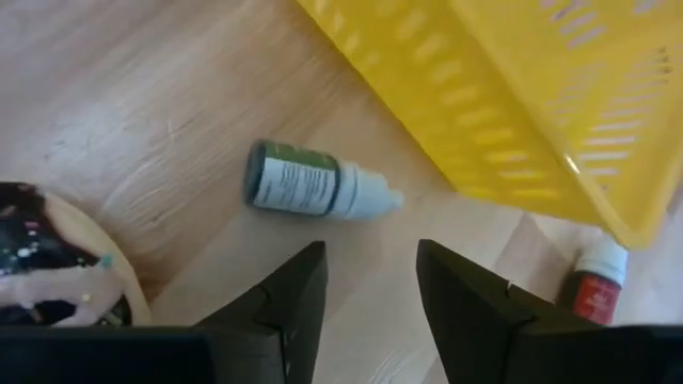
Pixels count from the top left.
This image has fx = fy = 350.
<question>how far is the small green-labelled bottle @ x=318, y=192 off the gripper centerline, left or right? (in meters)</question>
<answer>Best guess: 0.017 meters to the left.</answer>
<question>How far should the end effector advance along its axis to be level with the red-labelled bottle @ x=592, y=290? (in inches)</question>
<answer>I'd say 0.9 inches.</answer>
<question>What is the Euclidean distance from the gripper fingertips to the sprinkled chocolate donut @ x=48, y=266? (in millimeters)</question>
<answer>The sprinkled chocolate donut @ x=48, y=266 is 80 millimeters away.</answer>
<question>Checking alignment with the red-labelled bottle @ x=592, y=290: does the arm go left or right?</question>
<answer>Right, no doubt.</answer>
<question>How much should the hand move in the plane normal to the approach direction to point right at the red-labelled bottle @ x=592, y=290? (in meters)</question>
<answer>It's 0.092 meters to the right and 0.030 meters down in the gripper's frame.</answer>
